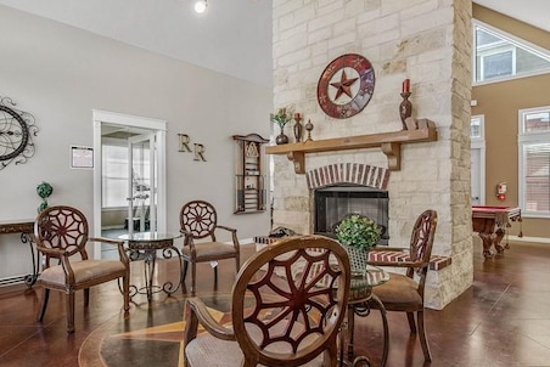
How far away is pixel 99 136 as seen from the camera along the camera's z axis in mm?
4928

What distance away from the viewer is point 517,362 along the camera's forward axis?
2.26 metres

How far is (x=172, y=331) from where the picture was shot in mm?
2721

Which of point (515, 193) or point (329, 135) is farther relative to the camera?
point (515, 193)

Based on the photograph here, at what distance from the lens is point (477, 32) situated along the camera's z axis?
25.8 feet

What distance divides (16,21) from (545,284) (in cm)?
686

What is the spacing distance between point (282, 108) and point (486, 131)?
5.15 metres

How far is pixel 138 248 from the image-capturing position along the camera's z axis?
328 cm

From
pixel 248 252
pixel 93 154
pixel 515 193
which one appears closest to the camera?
pixel 93 154

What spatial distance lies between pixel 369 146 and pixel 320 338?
114 inches

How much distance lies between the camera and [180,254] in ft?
12.8

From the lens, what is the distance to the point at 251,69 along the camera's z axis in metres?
6.91

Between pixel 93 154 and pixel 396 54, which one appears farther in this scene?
pixel 93 154

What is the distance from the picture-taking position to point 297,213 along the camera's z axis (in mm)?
4569

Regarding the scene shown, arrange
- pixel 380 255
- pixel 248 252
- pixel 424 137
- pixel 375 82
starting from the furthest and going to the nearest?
1. pixel 248 252
2. pixel 375 82
3. pixel 424 137
4. pixel 380 255

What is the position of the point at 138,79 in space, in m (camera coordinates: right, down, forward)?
(-2.09, -1.57, 5.41)

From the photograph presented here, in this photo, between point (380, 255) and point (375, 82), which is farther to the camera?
point (375, 82)

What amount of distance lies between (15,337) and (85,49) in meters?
3.80

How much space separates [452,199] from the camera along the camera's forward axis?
3.37 m

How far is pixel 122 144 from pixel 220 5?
4079mm

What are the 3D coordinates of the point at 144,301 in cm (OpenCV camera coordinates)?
(-131, 119, 345)

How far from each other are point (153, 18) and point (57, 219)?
129 inches

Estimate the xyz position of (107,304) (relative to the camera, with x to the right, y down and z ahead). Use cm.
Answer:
(-163, 118, 334)
